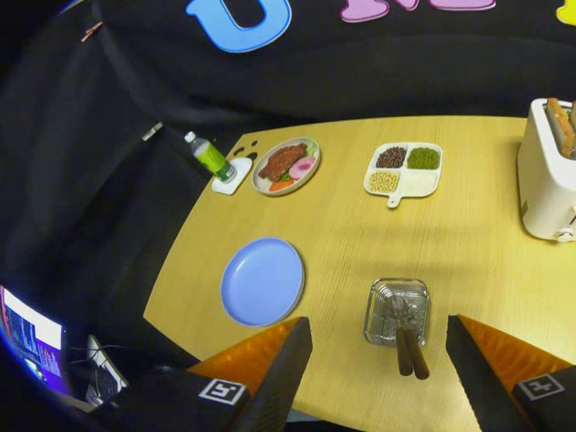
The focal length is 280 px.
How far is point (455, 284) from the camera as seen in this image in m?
0.348

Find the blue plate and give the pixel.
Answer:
(263, 282)

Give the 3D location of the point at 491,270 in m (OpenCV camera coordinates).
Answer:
(0.296, 0.098, 0.325)

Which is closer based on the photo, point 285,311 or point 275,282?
point 285,311

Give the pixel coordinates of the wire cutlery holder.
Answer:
(396, 310)

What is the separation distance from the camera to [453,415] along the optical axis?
0.762ft

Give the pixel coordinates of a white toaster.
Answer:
[564, 171]

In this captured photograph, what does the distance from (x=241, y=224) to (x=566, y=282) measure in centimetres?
69.5

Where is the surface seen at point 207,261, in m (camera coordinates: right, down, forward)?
(-0.212, 0.128, 0.689)

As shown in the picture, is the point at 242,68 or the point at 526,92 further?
the point at 242,68

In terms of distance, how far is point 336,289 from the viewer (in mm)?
458

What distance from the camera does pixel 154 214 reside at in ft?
3.771

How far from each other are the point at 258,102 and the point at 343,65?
33.9 centimetres

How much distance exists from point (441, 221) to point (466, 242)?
0.214 feet

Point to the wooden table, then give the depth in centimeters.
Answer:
(492, 274), 32.2 centimeters

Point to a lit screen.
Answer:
(33, 340)

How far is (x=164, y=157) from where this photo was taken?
1136 mm

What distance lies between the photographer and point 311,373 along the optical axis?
39.0cm

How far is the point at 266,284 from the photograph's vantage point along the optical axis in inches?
21.31

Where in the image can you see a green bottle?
(211, 154)

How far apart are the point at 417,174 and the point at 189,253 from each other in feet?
2.073

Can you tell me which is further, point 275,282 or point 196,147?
point 196,147

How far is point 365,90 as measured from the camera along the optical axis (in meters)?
0.665
